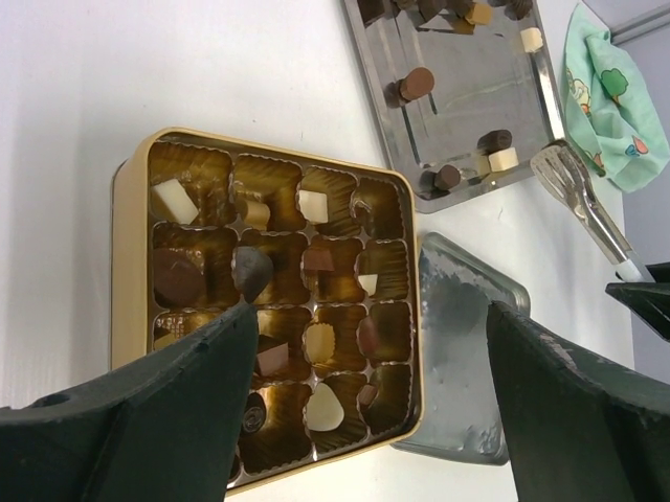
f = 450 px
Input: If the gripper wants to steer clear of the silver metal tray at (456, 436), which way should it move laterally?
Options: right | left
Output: left
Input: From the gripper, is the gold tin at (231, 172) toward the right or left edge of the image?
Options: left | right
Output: left
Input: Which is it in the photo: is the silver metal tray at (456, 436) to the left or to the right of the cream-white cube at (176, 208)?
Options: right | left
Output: right
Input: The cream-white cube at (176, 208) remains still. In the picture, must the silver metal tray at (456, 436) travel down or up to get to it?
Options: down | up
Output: up
